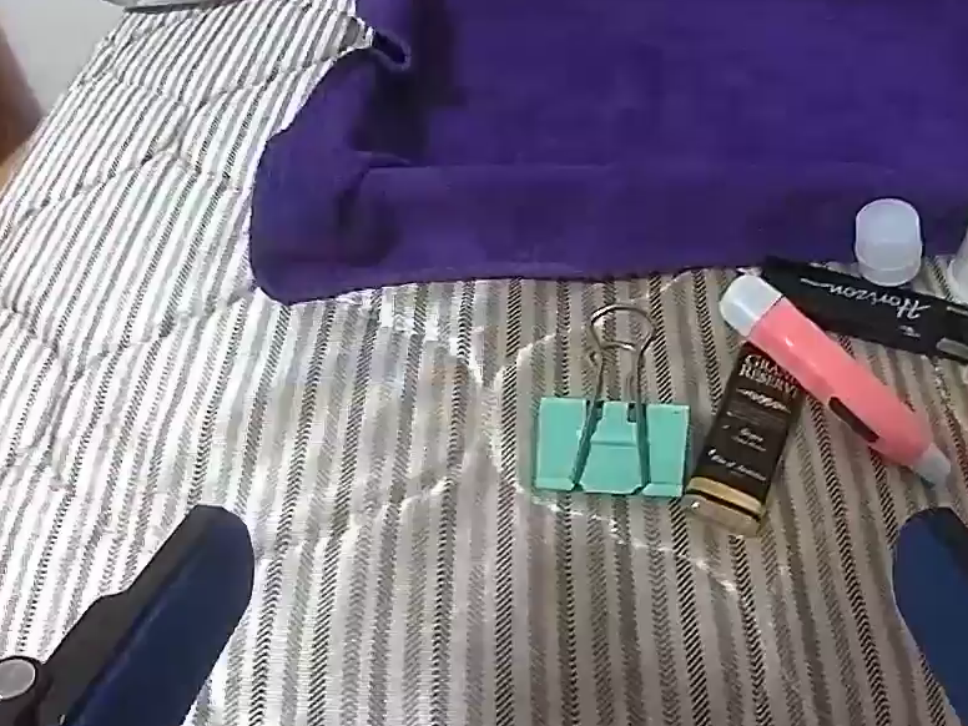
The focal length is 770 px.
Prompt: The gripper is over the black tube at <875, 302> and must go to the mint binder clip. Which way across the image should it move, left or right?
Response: Left.

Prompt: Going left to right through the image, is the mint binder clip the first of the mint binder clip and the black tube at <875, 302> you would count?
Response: Yes.

